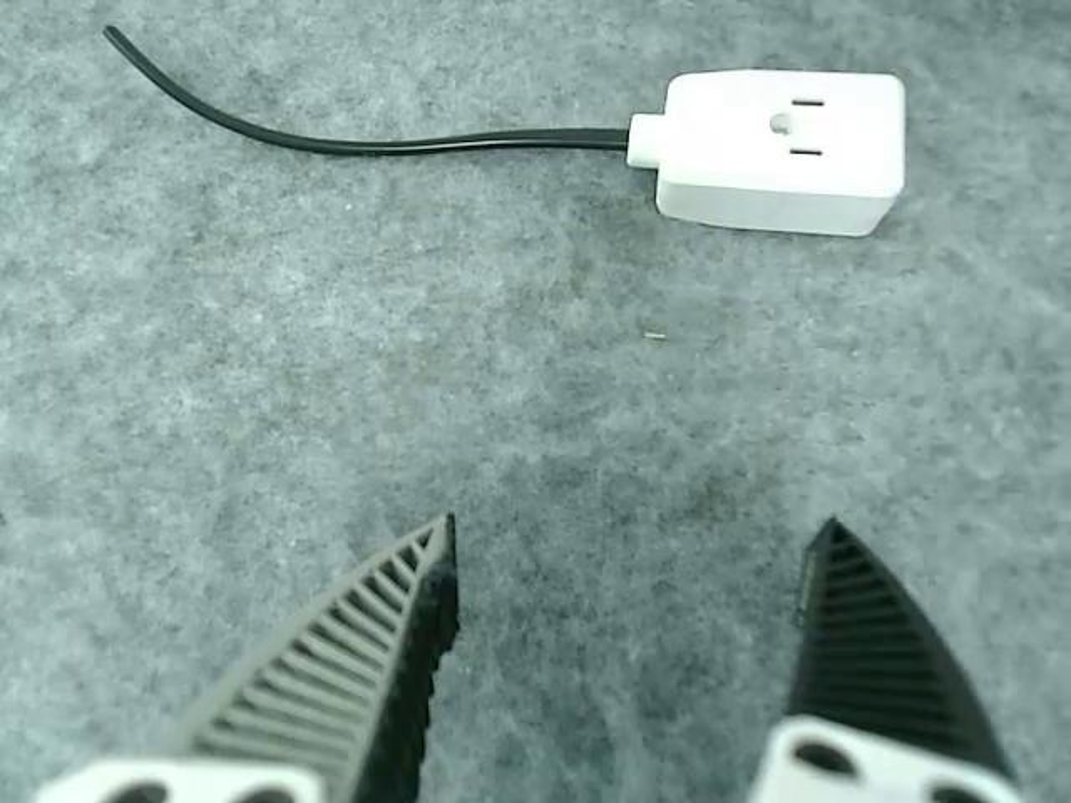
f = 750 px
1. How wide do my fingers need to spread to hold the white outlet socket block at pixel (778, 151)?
About 1.3 inches, judging by the image.
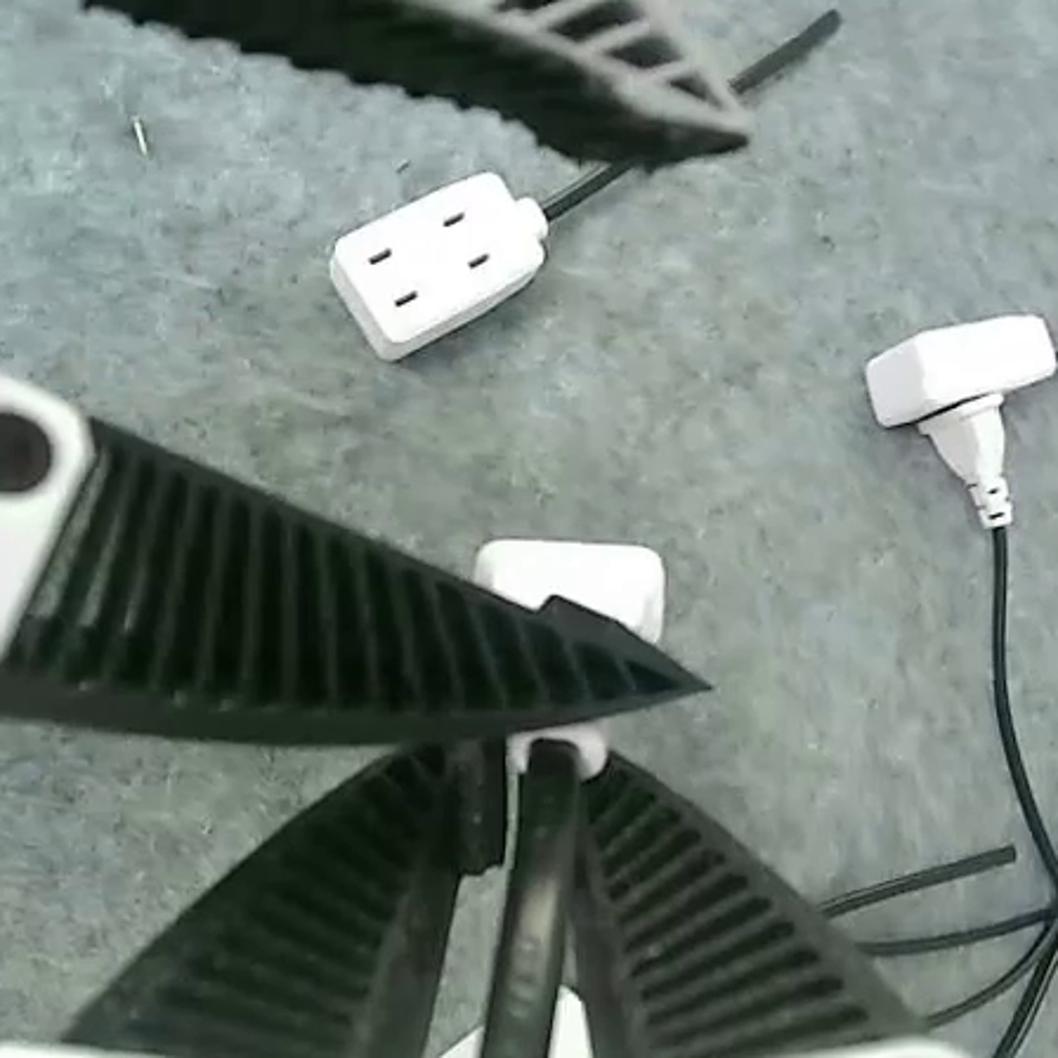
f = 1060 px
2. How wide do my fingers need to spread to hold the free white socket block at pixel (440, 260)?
About 1.2 inches, judging by the image.
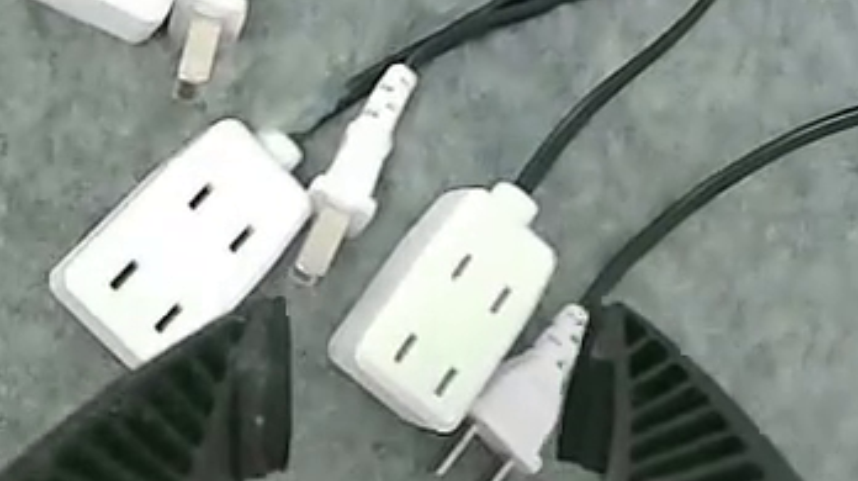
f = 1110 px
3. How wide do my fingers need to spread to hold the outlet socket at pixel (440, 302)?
About 1.3 inches, judging by the image.
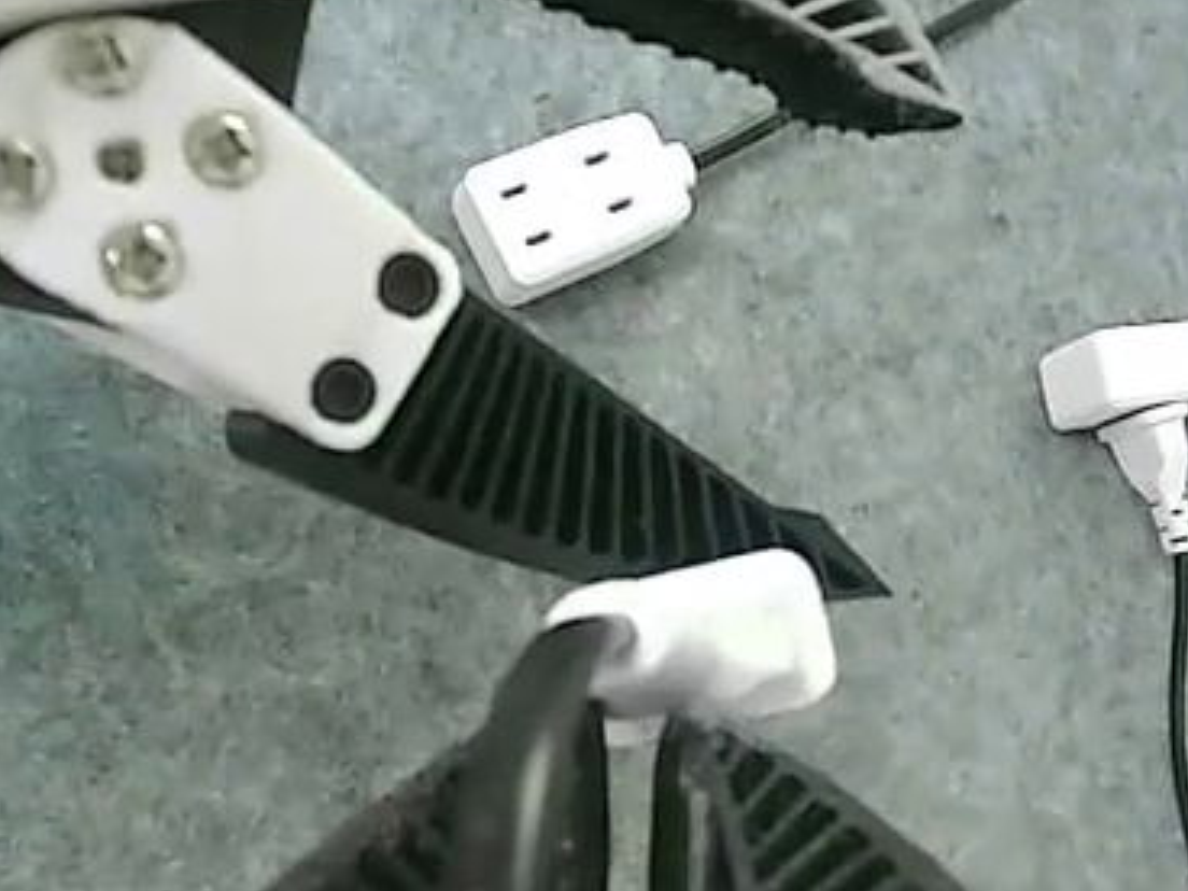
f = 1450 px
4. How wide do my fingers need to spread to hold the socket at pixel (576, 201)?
About 1.3 inches, judging by the image.
